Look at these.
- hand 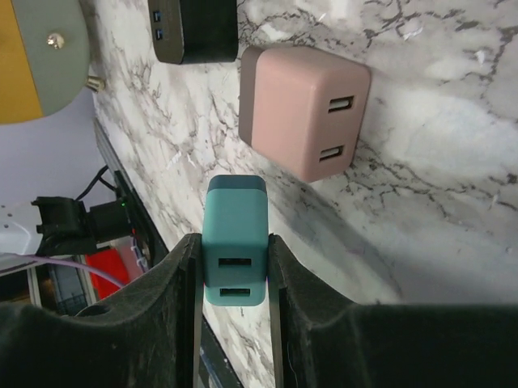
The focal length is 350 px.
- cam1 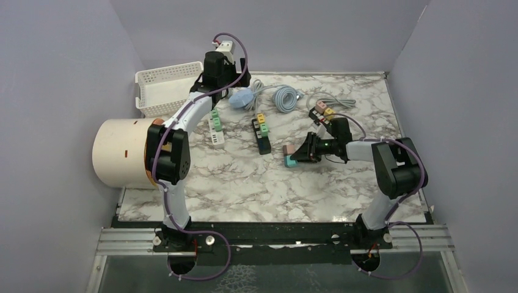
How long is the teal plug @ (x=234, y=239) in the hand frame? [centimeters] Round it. 5
